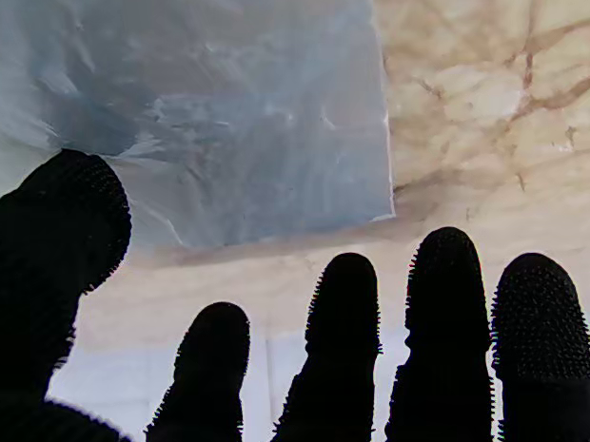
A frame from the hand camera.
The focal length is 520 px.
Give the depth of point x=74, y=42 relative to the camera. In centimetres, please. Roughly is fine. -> About 9 cm
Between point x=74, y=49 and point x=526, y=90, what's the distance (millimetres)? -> About 88 mm
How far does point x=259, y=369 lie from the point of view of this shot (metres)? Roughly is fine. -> About 0.41 m
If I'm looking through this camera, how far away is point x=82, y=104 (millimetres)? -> About 104 mm
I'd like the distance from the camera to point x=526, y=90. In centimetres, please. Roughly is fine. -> About 11 cm
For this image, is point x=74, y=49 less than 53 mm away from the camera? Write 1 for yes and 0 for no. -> 0
